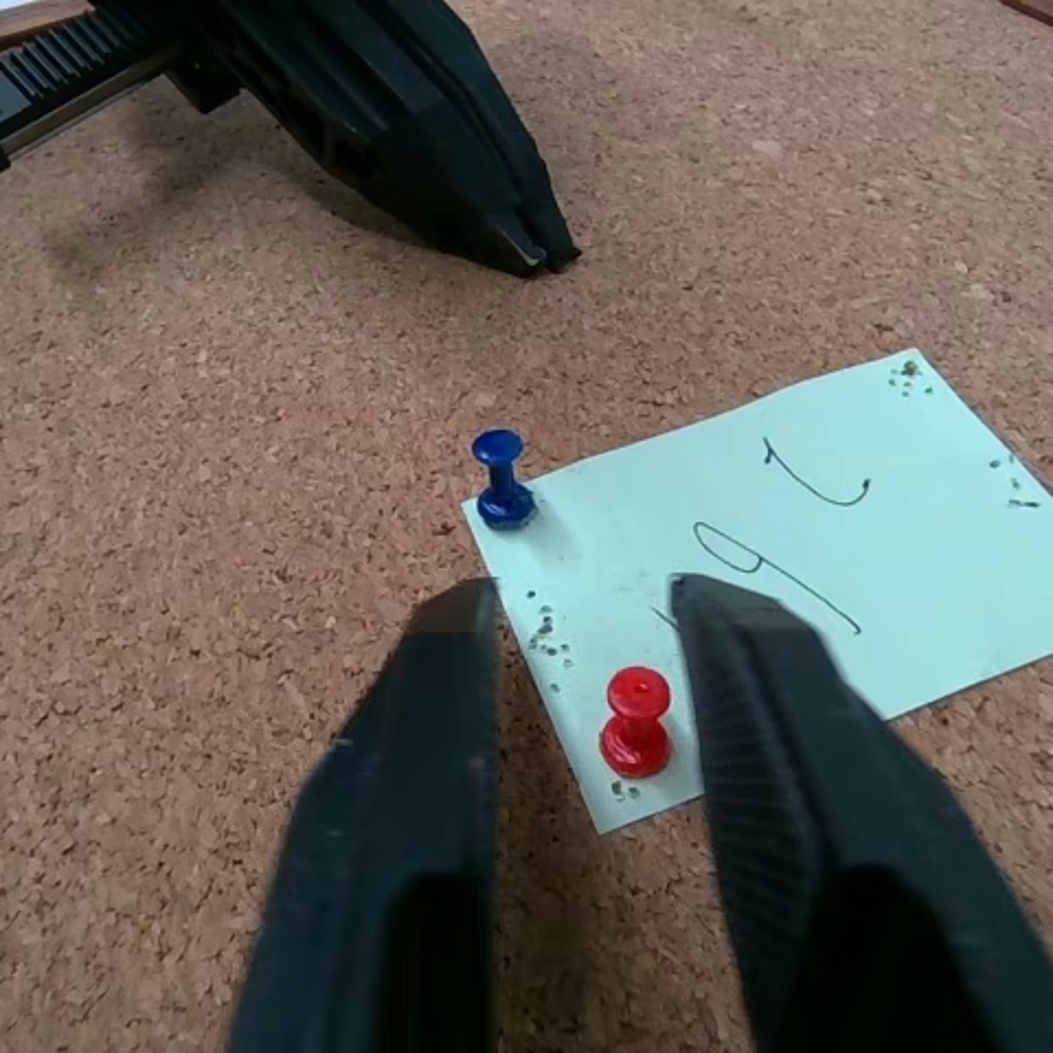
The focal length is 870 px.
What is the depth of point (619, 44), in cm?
20.0
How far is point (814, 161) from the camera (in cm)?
16.8
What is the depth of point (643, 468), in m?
0.127
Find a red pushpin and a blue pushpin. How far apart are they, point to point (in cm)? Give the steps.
Red pushpin: pixel (637, 720), depth ≈ 9.2 cm
Blue pushpin: pixel (501, 481), depth ≈ 11.7 cm
Offset in the image plane ≈ 3.0 cm
Depth offset = 11.7 - 9.2 = 2.5 cm
Straight-line distance = √(offset in the image plane² + depth offset²) = √(3.0² + 2.5²) = 3.9 cm
